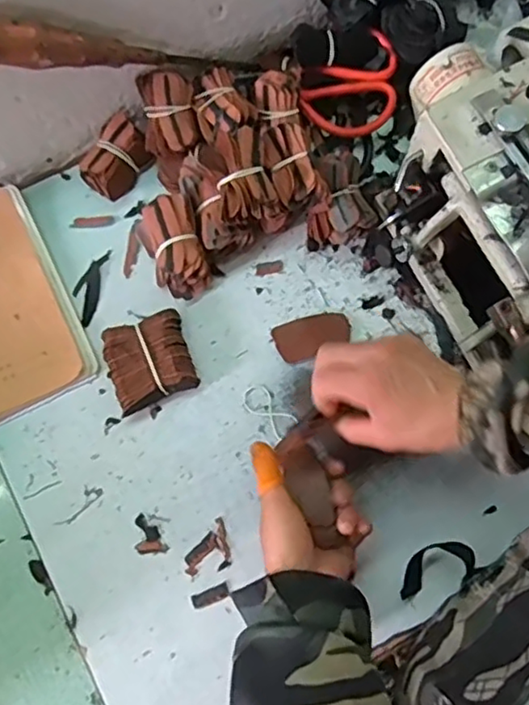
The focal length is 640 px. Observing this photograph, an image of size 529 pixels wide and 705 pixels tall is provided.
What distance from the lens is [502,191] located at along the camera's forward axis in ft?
1.535

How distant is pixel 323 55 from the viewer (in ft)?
1.988

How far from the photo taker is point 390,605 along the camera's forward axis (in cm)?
52.8

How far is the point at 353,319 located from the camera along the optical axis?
1.969 feet

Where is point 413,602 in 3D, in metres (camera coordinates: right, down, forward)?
(0.126, 0.209, 0.524)

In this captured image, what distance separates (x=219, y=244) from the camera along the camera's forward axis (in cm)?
57.4

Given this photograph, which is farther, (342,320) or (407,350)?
(342,320)

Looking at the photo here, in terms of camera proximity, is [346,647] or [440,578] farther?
[440,578]

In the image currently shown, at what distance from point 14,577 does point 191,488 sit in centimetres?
16.8

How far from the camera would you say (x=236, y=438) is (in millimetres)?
578

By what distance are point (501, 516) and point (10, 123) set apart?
0.551m

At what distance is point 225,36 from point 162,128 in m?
0.106

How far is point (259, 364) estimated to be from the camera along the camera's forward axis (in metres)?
0.592

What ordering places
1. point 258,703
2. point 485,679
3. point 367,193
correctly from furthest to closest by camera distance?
point 367,193, point 258,703, point 485,679

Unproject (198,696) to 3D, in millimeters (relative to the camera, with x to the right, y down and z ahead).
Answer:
(-54, 286, 533)

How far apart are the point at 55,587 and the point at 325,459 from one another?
0.258 m

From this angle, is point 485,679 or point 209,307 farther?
point 209,307

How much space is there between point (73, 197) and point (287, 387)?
0.282 m

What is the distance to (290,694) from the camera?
402mm

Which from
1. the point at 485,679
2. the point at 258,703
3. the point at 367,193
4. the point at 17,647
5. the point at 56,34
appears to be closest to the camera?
the point at 485,679

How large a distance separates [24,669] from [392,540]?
0.330 metres

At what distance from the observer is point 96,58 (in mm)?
512

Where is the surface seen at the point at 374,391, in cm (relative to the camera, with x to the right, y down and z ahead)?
(7.6, 2.7, 43.2)
